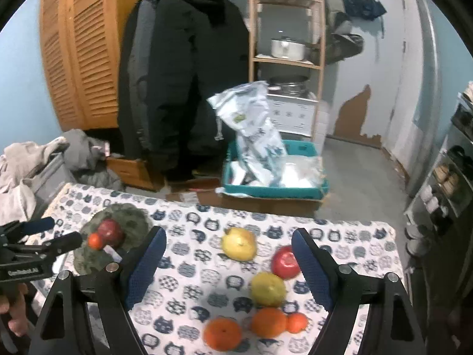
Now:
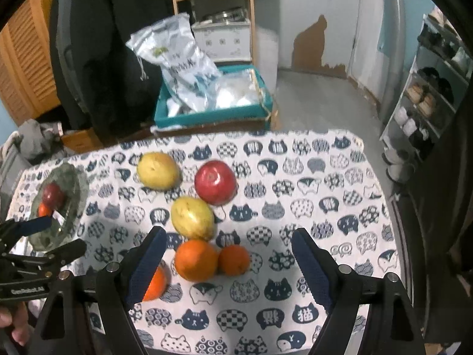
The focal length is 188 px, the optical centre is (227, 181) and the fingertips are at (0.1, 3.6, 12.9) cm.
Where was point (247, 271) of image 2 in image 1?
[301, 330]
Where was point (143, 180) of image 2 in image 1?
[226, 251]
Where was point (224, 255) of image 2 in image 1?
[288, 319]
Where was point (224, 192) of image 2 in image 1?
[295, 272]
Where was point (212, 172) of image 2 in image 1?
[290, 256]
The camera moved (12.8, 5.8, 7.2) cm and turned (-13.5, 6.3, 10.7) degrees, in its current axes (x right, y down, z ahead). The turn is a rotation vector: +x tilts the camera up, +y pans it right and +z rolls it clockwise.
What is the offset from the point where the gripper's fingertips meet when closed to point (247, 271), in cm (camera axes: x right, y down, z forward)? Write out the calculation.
Match in image 1: (301, 330)
Lens distortion: too large to triangulate
Depth ≈ 25.9 cm
Right of the camera ≈ 2.9 cm
Down from the camera ≈ 13.5 cm
From the fingertips = (right, down, depth) - fingertips = (2.9, 13.5, 25.9) - (0.1, 3.6, 12.9) = (2.8, 9.9, 13.0) cm
Between the fingers? no
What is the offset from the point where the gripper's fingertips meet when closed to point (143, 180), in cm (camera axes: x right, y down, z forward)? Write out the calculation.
Match in image 1: (226, 251)
Lens distortion: too large to triangulate
Depth ≈ 31.1 cm
Right of the camera ≈ -15.1 cm
Down from the camera ≈ -0.1 cm
From the fingertips = (right, down, depth) - fingertips = (-15.1, -0.1, 31.1) - (0.1, 3.6, 12.9) = (-15.2, -3.7, 18.2) cm
Between the fingers? no
